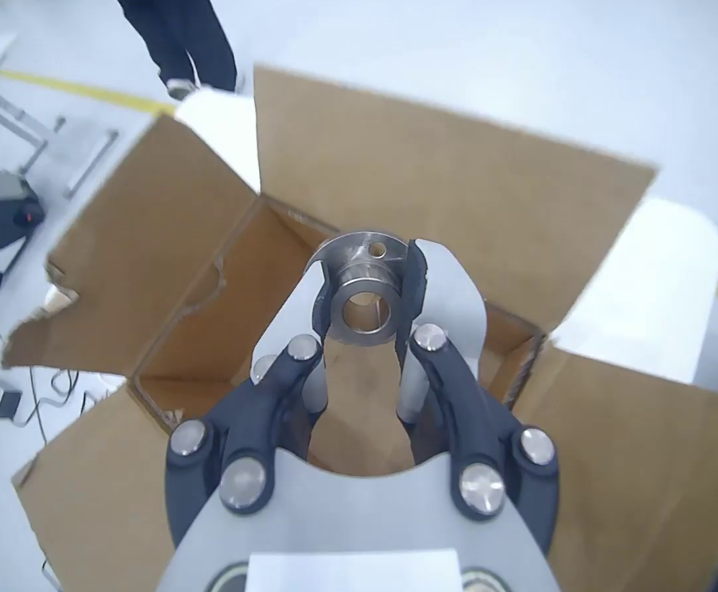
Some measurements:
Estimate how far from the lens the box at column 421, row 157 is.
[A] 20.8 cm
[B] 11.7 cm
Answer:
A
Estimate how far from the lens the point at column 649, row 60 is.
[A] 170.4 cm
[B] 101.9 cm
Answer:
B
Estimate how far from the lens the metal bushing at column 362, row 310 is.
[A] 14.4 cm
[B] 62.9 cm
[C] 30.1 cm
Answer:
A
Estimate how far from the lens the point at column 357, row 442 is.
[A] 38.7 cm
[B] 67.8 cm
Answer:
A
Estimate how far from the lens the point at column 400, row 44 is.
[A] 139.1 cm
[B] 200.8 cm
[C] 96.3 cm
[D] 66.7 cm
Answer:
A
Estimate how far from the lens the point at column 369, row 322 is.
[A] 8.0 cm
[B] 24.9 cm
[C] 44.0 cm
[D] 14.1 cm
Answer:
D
